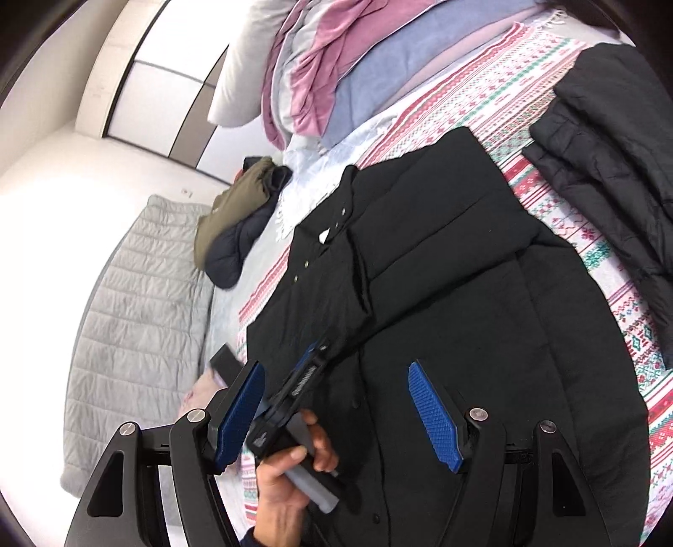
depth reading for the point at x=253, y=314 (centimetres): 71.3
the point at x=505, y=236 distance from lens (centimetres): 21.4
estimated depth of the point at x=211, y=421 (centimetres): 6.8
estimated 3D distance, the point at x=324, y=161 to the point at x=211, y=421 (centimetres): 68.4
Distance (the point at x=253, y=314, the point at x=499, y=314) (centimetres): 63.9
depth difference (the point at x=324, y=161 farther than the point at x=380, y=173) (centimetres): 25.0
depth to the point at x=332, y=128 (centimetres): 53.4
